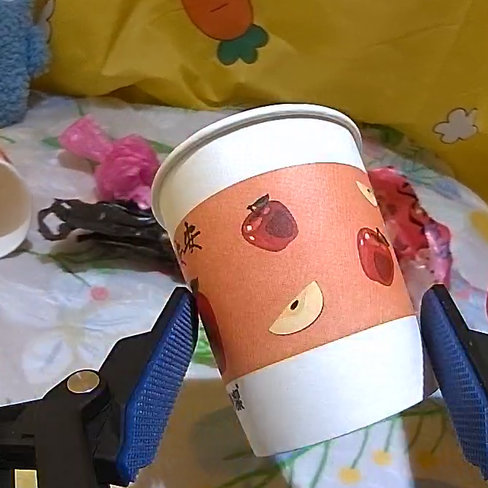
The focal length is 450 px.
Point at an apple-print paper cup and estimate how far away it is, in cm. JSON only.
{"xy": [289, 269], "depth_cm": 9.9}
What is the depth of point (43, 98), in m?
0.437
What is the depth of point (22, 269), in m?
0.241
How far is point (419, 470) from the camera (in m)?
0.209
